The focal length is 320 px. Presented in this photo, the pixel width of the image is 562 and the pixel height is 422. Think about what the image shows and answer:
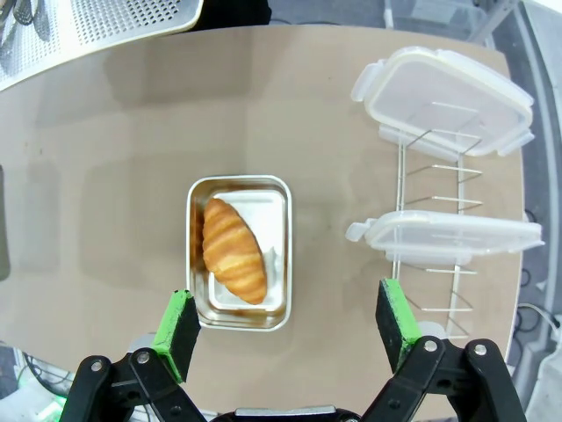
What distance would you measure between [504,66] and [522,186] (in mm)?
202

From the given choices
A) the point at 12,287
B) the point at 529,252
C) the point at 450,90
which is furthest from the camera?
the point at 529,252

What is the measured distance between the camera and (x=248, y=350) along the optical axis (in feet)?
1.39

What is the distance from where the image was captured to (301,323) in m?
0.42

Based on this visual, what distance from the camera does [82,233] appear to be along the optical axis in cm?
45.5

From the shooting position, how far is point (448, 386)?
0.270 ft

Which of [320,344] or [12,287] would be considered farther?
[12,287]

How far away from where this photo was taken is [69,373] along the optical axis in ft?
1.99

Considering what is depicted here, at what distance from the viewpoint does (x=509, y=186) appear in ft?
1.28

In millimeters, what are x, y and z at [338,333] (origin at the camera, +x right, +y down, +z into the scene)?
(78, 157, 413)

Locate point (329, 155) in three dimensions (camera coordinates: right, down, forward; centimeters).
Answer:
(6.5, -8.4, 41.8)

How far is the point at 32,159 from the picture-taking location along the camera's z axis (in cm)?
47.1

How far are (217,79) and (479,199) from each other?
0.42 m

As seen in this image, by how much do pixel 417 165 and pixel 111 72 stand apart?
20.08 inches

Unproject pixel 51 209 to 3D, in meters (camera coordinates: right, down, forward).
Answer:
(-0.404, -0.016, 0.462)

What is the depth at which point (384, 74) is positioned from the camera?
11.35 inches

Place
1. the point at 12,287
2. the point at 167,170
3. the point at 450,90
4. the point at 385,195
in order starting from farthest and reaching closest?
the point at 12,287
the point at 167,170
the point at 385,195
the point at 450,90

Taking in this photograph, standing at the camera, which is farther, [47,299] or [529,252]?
[529,252]

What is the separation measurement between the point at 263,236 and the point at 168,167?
0.564ft

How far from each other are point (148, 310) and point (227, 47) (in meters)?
0.42

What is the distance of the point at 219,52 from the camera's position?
43.7cm

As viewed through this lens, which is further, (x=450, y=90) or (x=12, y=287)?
(x=12, y=287)

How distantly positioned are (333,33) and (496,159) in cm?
30.6
